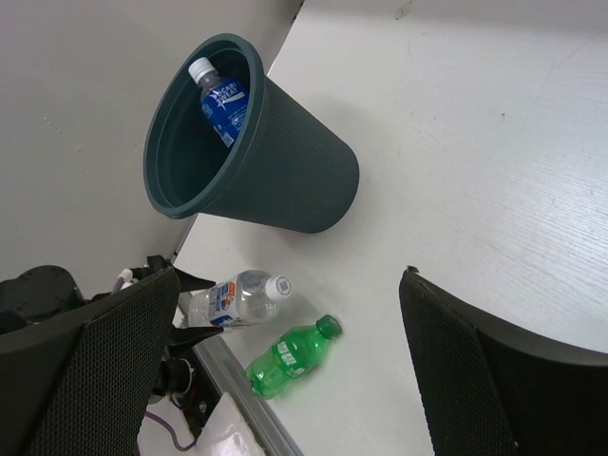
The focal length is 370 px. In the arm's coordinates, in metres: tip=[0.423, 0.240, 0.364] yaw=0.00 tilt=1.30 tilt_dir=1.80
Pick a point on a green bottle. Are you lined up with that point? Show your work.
Green bottle: pixel (290, 357)
Going straight down, the gripper lands at: (507, 330)
Gap right in the image ≈ -0.268 m
Gap up in the image ≈ -0.027 m
Image right, in the arm's axes = (cos(yaw), sin(yaw)) = (cos(0.00), sin(0.00)) = (1.000, 0.000)
Image up, in the arm's axes = (-sin(yaw), cos(yaw)) = (0.000, 1.000)
Move = gap right × image right + gap up × image up = -0.268 × (1.000, 0.000) + (-0.027) × (0.000, 1.000) = (-0.268, -0.027) m
New position = tip + move = (0.423, 0.240) + (-0.268, -0.027) = (0.155, 0.213) m
Distance to move = √((-0.268)² + (-0.027)²) = 0.269 m
Lined up (within 0.02 m)? 0.269 ≥ 0.02, so no
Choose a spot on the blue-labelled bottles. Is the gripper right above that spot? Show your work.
Blue-labelled bottles: pixel (224, 104)
Going straight down, the gripper lands at: (507, 330)
Gap right in the image ≈ -0.226 m
Gap up in the image ≈ 0.270 m
Image right, in the arm's axes = (cos(yaw), sin(yaw)) = (cos(0.00), sin(0.00)) = (1.000, 0.000)
Image up, in the arm's axes = (-sin(yaw), cos(yaw)) = (0.000, 1.000)
Move = gap right × image right + gap up × image up = -0.226 × (1.000, 0.000) + 0.270 × (0.000, 1.000) = (-0.226, 0.270) m
New position = tip + move = (0.423, 0.240) + (-0.226, 0.270) = (0.197, 0.510) m
Distance to move = √((-0.226)² + 0.270²) = 0.352 m
Lined up (within 0.02 m)? 0.352 ≥ 0.02, so no
